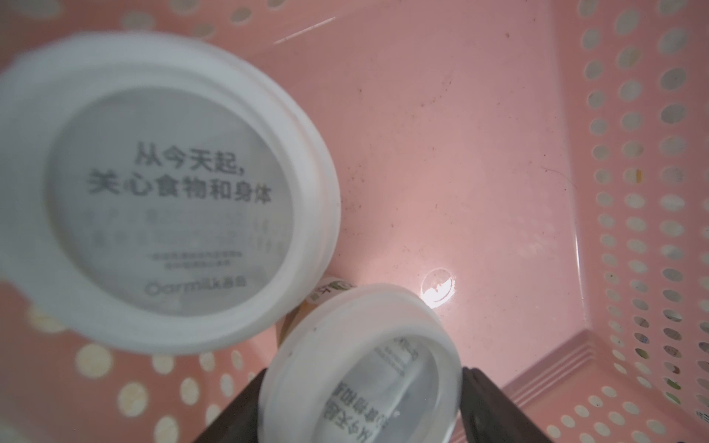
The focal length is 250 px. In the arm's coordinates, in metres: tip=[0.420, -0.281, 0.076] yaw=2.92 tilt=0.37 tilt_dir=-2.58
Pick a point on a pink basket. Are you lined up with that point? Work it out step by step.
Pink basket: pixel (530, 185)
Where the gripper would land: (362, 373)
Gap right in the image ≈ 0.127 m
Gap up in the image ≈ 0.063 m
Image right, in the arm's axes = (cos(yaw), sin(yaw)) = (cos(2.92), sin(2.92)) = (-0.976, 0.220)
Image up, in the arm's axes = (-sin(yaw), cos(yaw)) = (-0.220, -0.976)
Move = gap right * image right + gap up * image up = 0.127 * (-0.976, 0.220) + 0.063 * (-0.220, -0.976) = (-0.138, -0.034) m
New position = tip + move = (0.420, -0.281) + (-0.138, -0.034) = (0.282, -0.315) m
Length of the move = sqrt((-0.138)^2 + (-0.034)^2) = 0.142 m
Lined up (within 0.02 m)? 0.142 >= 0.02, so no
